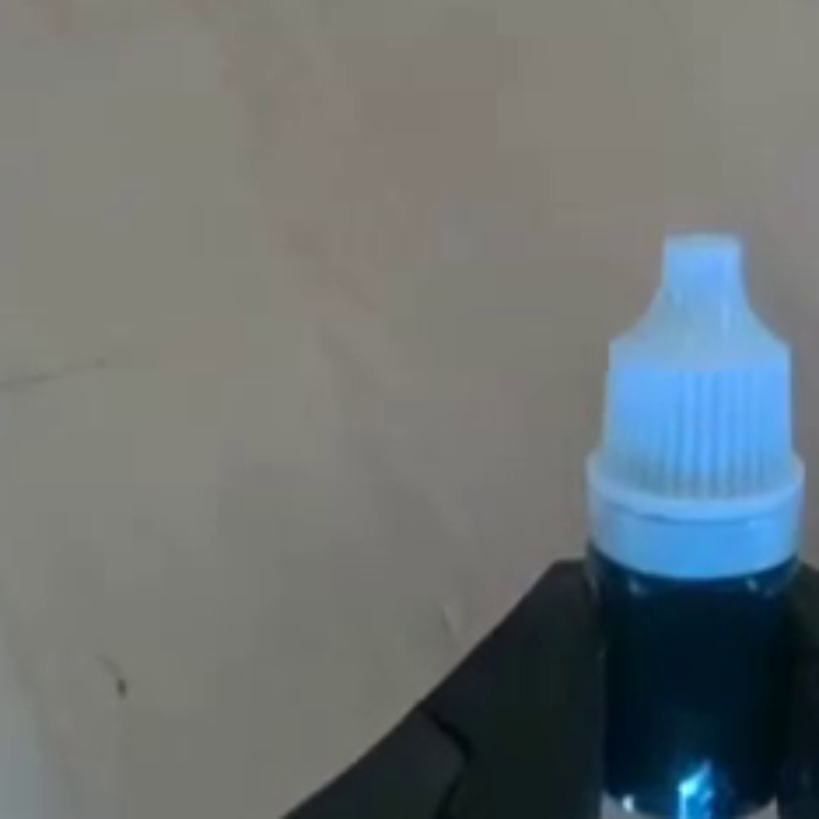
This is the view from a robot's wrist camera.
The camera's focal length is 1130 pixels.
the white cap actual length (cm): 2.8
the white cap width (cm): 1.5
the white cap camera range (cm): 8.9
